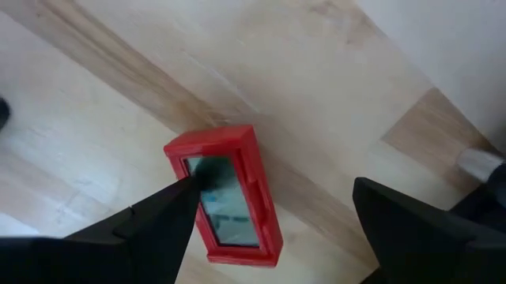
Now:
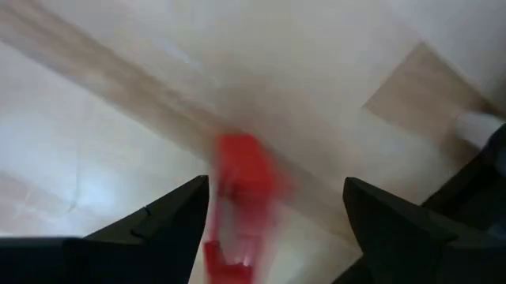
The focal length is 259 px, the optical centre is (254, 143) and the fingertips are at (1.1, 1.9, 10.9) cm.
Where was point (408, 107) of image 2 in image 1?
[418, 141]
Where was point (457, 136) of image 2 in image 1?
[461, 168]
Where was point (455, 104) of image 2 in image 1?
[460, 141]
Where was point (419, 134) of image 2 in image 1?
[426, 164]
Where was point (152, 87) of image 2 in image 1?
[198, 108]
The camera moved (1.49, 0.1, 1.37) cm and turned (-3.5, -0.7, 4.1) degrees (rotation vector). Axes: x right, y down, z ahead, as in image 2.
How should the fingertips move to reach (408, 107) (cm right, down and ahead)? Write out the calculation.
Match in image 1: (418, 141)
Lens distortion: small
Without the rotation = (418, 141) rotated by (3.5, 0.7, -4.1) degrees = (422, 113)
Shift in x = 422 - 408 = 14 px
Pixels from centre = 422 - 254 = 168 px
Depth = (focal length × move right - pixels from centre × move ahead) / shift = (259 × 1.49 - 168 × 1.37) / 14 = (385.91 - 230.16) / 14 = 155.75 / 14 = 11.1 cm
Right of the camera = (x - centre x) × depth / focal length = (408 - 254) × 11.1 / 259 = 6.6 cm
Down from the camera = (y - centre y) × depth / focal length = (107 - 143) × 11.1 / 259 = -1.5 cm
Offset = (right, down, depth) - fingertips = (6.6, -1.5, 11.1) - (1.1, 1.9, 10.9) = (5.5, -3.4, 0.2) cm
If I closed now, would that point be between the fingertips? no
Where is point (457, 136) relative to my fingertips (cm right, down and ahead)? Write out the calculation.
Match in image 1: (461, 168)
Lens distortion: small
Without the rotation = (461, 168) rotated by (3.5, 0.7, -4.1) degrees = (466, 137)
Shift in x = 466 - 457 = 9 px, too small to triangulate
Estimated depth ≈ 10.9 cm
Right of the camera ≈ 8.7 cm
Down from the camera ≈ -0.3 cm
Offset = (right, down, depth) - fingertips = (8.7, -0.3, 10.9) - (1.1, 1.9, 10.9) = (7.6, -2.2, 0.0) cm
If I closed now, would that point be between the fingertips? no
